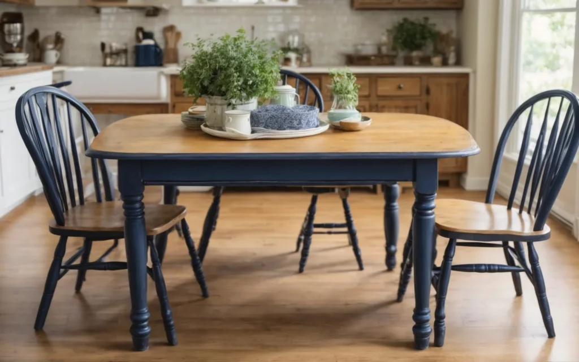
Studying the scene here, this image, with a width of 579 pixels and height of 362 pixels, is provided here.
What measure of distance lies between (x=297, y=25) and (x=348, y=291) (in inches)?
128

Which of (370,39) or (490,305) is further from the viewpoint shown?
(370,39)

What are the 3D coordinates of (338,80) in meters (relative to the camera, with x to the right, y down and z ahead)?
(0.20, -0.40, 2.89)

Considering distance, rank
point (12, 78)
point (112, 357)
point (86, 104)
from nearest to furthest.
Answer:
1. point (112, 357)
2. point (12, 78)
3. point (86, 104)

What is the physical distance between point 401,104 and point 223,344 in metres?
3.17

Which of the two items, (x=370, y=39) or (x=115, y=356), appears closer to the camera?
(x=115, y=356)

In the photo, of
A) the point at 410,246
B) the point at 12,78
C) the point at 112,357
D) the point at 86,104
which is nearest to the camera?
the point at 112,357

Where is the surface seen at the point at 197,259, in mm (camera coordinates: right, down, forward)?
(-400, 339, 3121)

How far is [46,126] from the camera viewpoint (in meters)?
2.82

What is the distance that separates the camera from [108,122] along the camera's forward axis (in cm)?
604

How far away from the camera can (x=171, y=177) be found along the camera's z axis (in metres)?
2.47

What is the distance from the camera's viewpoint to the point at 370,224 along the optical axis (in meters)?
4.39

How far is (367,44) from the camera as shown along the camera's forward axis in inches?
231

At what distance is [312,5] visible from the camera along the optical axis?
233 inches

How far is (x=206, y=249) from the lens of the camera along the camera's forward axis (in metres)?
3.60

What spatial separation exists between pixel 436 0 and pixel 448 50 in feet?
1.44

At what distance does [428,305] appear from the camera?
262 cm

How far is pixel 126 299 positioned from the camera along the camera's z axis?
3.13 m

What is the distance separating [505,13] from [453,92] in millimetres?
675

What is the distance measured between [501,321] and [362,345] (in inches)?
24.1

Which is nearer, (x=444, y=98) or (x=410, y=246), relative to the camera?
(x=410, y=246)

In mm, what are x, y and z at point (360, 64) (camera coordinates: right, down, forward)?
(569, -936, 5777)

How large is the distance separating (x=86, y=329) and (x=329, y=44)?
12.4ft
